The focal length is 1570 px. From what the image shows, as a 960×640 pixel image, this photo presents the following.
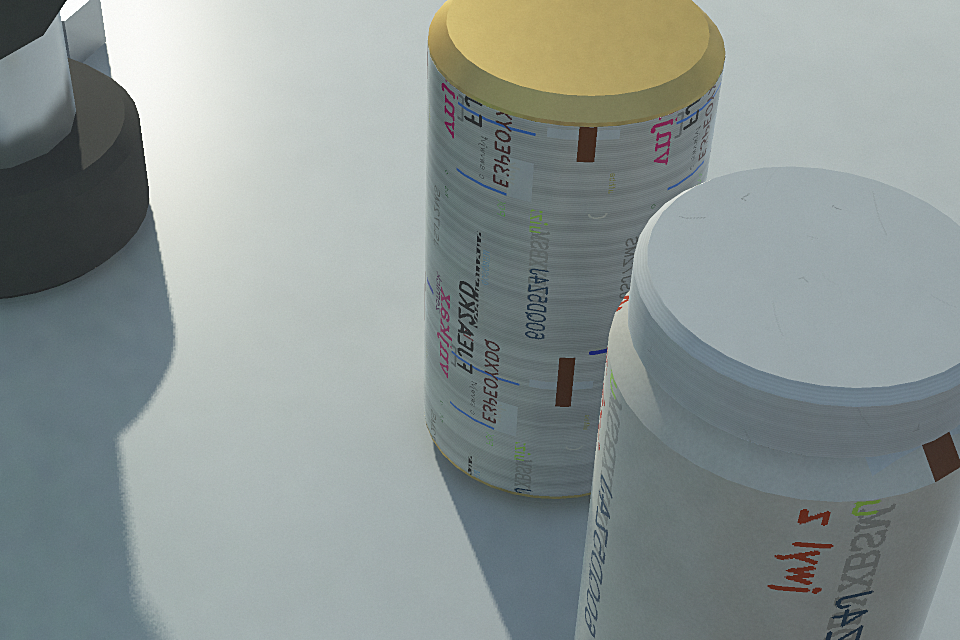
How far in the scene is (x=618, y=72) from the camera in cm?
33.1

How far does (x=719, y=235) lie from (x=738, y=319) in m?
0.02

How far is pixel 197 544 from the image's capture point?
0.39m

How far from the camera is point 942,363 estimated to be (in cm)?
23.9

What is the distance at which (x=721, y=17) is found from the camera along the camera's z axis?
0.59m

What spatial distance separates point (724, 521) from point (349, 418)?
186 millimetres

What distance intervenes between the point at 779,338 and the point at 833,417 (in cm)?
1.5

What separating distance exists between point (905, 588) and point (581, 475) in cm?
13.6

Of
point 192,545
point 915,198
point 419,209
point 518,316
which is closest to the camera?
point 915,198

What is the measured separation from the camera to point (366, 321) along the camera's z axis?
17.87 inches

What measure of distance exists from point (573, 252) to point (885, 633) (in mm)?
112

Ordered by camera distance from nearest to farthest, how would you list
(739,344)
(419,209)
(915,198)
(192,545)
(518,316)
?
(739,344) → (915,198) → (518,316) → (192,545) → (419,209)

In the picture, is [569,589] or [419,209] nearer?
[569,589]

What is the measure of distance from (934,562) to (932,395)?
4.5 cm

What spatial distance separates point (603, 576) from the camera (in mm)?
289

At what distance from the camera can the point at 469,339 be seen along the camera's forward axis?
1.227 ft

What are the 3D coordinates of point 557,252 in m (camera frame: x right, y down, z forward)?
(0.017, -0.015, 0.346)

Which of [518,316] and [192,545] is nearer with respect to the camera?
[518,316]

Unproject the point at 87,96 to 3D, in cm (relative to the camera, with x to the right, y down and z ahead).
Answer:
(-11.9, -6.8, 47.5)

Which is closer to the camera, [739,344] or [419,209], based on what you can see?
[739,344]

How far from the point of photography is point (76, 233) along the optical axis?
0.45 metres

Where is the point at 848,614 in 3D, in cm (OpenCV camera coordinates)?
(6.2, 5.0, 26.4)

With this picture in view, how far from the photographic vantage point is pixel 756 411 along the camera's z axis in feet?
0.79
